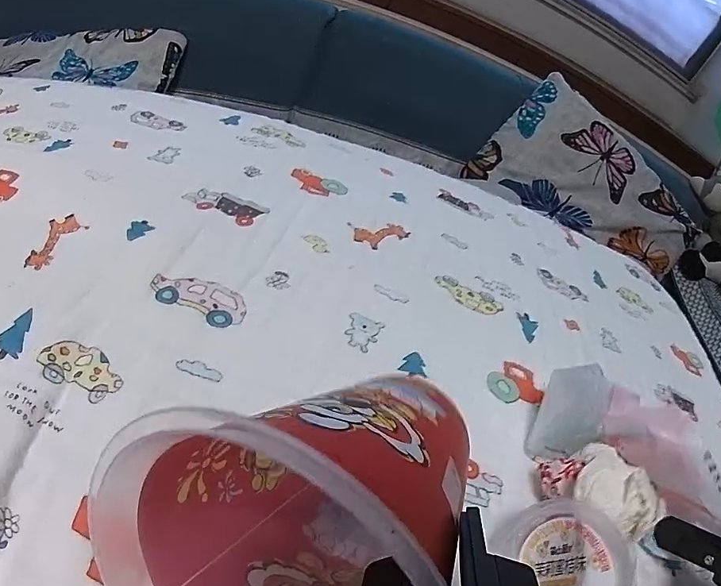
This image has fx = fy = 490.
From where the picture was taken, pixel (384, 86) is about 1073mm away.
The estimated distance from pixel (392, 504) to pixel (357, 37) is 1139mm.
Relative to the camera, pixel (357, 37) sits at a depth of 1027mm.
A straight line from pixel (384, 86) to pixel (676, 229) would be 814mm long.
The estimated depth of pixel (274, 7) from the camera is 993mm.
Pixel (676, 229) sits 1081mm from the camera.
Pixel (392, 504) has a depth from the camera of 82mm.
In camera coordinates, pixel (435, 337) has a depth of 280mm.
